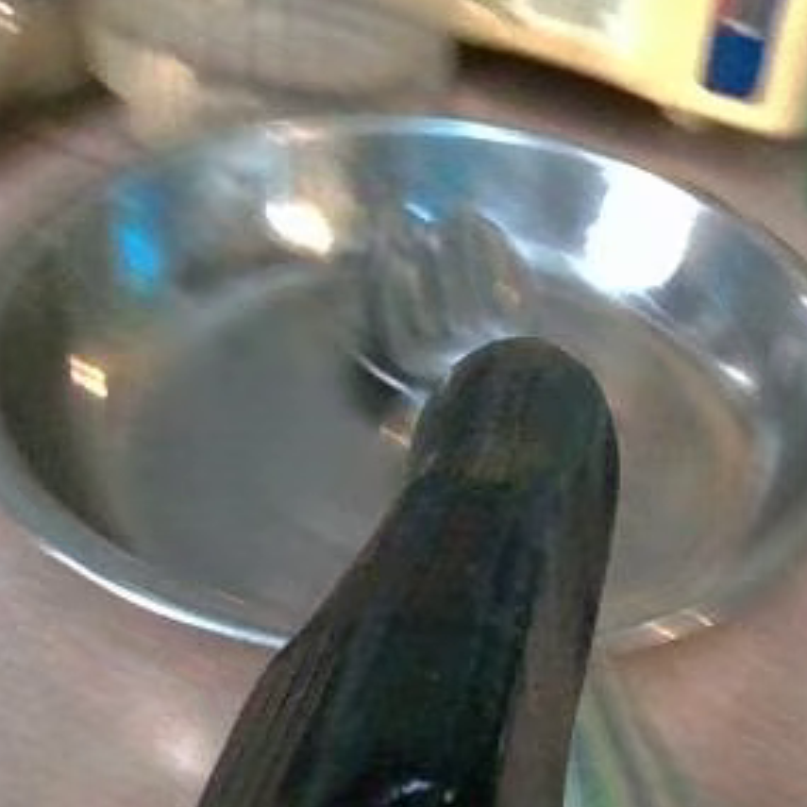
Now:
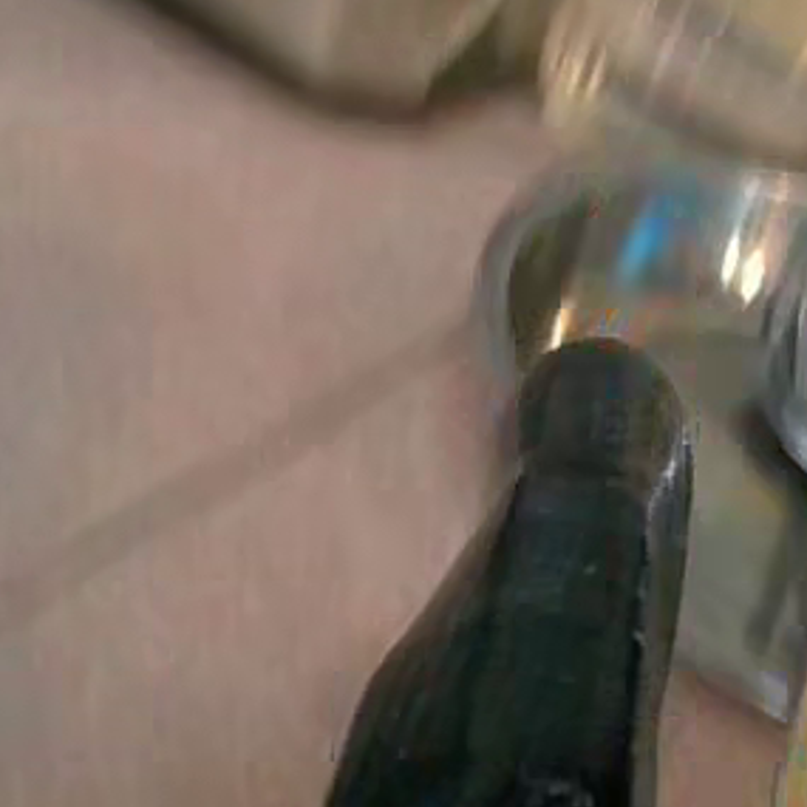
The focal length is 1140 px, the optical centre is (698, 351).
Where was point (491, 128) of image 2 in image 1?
[76, 151]
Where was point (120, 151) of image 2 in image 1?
out of view
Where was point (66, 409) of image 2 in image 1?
out of view
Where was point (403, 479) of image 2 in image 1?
out of view
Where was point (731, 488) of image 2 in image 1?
[331, 431]
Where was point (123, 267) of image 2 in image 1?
out of view
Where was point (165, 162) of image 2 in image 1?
out of view
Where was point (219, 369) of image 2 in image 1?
out of view
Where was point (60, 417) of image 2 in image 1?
out of view
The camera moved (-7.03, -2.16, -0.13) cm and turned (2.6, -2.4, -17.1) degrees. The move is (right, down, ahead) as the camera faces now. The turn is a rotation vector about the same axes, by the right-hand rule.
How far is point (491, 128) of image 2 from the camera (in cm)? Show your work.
In image 1: (76, 151)
Lens distortion: small
Corrected for the turn = (76, 151) rotated by (-2.6, 2.4, 17.1) degrees = (217, 45)
Shift in x = 217 - 491 = -274 px
Pixels from centre = 217 - 698 = -481 px
Depth = (focal length * move right - pixels from centre * move ahead) / shift = (1140 * (-7.03) - (-481) * (-0.13)) / (-274) = (-8014.2 - 62.53) / (-274) = -8076.73 / (-274) = 29.5 cm
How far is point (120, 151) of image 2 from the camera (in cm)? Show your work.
In image 1: out of view, so can't triangulate
Depth by eye: about 22.7 cm
